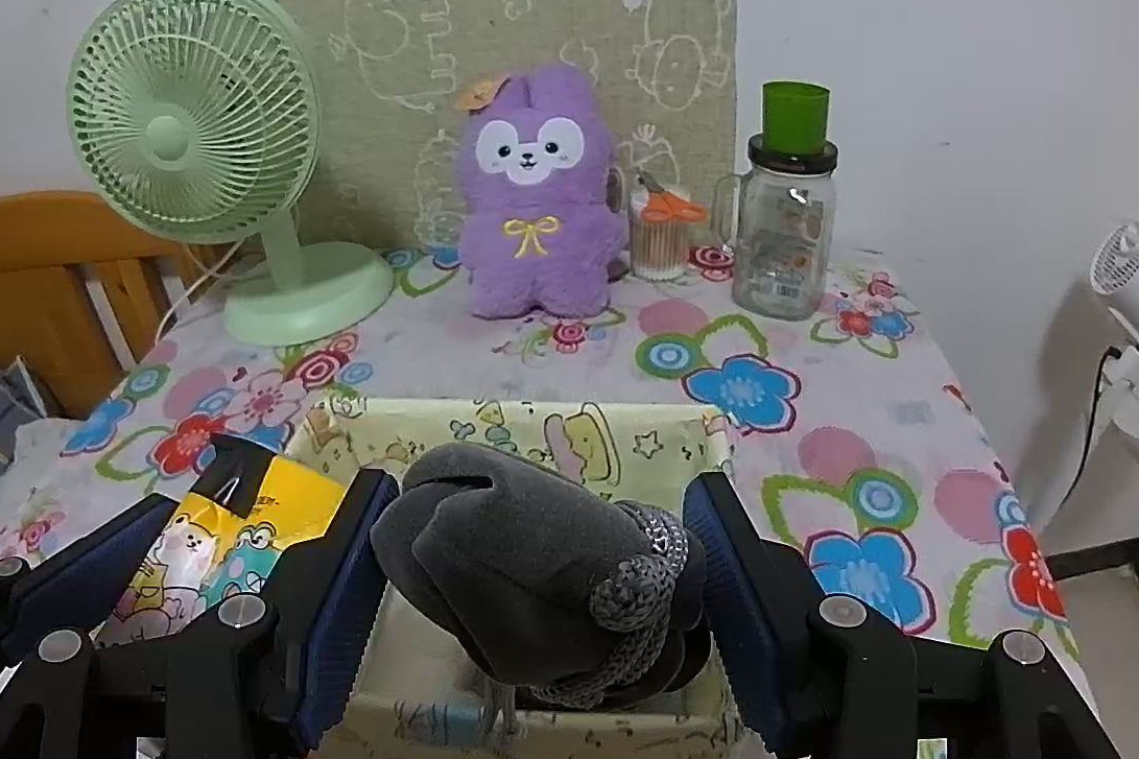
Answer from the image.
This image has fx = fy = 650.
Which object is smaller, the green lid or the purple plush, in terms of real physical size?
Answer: green lid
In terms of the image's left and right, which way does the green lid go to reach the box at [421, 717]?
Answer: left
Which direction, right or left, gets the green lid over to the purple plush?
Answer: left
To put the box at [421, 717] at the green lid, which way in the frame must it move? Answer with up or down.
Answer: up
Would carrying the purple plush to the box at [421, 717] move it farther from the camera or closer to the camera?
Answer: closer
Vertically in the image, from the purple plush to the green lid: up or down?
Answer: up
